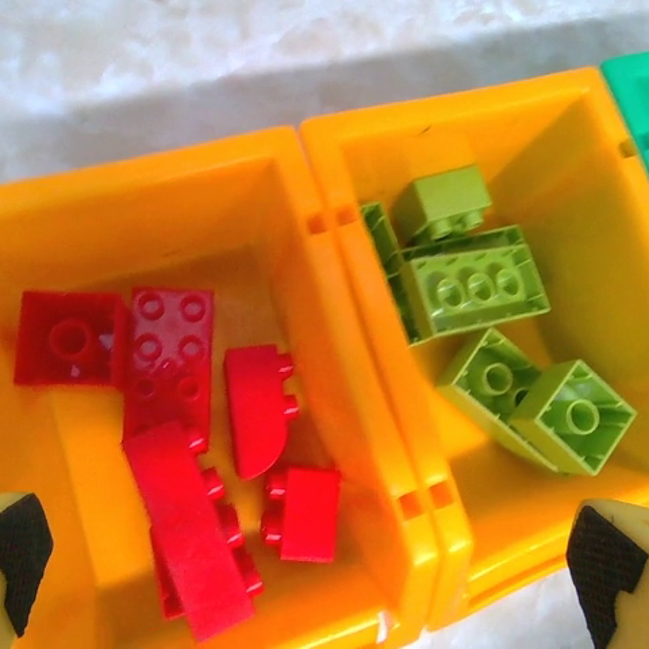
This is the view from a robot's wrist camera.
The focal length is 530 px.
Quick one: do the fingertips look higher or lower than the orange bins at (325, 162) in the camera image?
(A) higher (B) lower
B
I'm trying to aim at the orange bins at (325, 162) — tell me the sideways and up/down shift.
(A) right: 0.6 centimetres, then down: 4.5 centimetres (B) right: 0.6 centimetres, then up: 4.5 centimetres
B
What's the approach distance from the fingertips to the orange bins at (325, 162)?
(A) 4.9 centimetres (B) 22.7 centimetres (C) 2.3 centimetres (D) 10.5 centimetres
D
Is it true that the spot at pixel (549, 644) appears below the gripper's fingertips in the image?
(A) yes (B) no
A
